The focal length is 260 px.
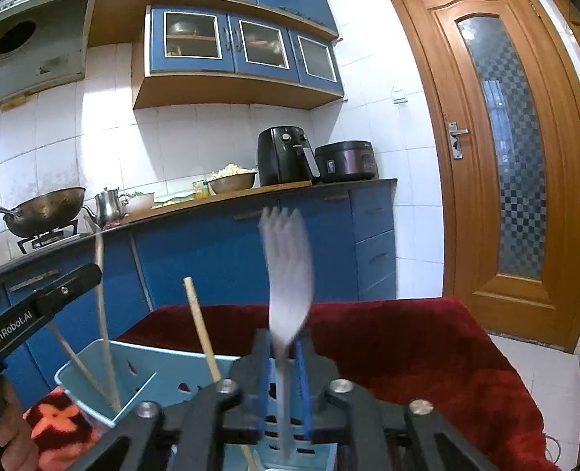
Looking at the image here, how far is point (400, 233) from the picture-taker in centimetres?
135.4

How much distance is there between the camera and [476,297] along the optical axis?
104.1cm

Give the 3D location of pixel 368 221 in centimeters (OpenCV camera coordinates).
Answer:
(36.3, -7.2, 118.6)

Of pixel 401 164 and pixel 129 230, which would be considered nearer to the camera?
pixel 129 230

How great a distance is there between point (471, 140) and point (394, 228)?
0.650 meters

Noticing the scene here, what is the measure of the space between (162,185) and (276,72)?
0.733 m

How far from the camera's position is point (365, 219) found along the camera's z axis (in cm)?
117.5

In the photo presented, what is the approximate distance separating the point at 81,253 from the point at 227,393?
2.017ft

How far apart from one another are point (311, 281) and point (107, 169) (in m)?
1.133

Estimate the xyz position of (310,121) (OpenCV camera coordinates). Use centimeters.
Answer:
(13.8, -76.1, 162.0)

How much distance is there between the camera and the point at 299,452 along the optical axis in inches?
5.37

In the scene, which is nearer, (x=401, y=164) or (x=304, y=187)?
(x=304, y=187)

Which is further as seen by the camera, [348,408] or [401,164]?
[401,164]

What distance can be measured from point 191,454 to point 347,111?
1.620m

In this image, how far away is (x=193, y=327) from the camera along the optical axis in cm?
38.7

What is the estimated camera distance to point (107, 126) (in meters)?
0.865

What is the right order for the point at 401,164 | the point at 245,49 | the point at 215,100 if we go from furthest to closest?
the point at 401,164 > the point at 215,100 > the point at 245,49

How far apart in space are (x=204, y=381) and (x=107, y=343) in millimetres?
98

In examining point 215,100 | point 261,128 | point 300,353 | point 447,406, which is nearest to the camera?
point 300,353

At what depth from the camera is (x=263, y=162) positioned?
3.802 ft

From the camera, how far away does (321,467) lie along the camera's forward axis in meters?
0.135

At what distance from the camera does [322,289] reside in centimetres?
99.8

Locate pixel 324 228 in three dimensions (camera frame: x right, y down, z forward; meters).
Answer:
(0.131, -0.028, 0.994)
